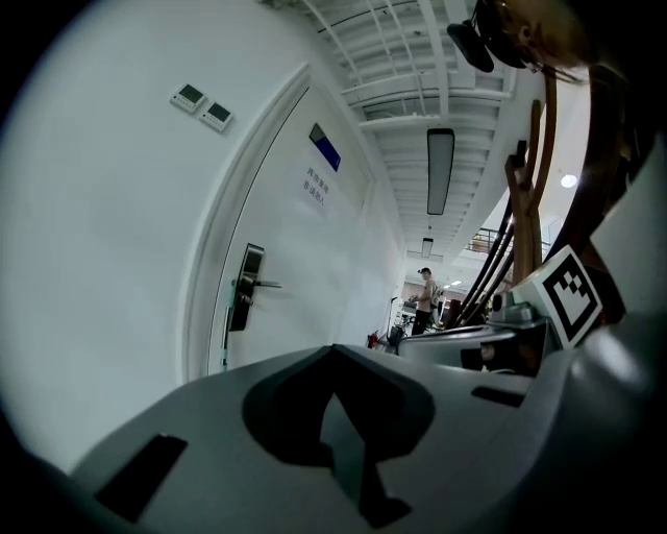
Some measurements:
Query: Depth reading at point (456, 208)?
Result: From the viewpoint of this photo, point (456, 208) is 2.09 meters away.
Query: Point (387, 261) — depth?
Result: Point (387, 261) has a depth from the camera of 2.48 meters.
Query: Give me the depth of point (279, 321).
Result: The z-distance from the camera to point (279, 321) is 0.72 meters.
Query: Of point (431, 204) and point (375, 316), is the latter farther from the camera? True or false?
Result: True
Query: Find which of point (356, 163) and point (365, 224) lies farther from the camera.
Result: Between point (356, 163) and point (365, 224), the greater distance from the camera belongs to point (365, 224).
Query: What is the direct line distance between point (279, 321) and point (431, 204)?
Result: The direct distance between point (279, 321) and point (431, 204) works out to 2.08 meters.
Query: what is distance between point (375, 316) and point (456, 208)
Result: The distance of point (375, 316) from point (456, 208) is about 2.24 meters.
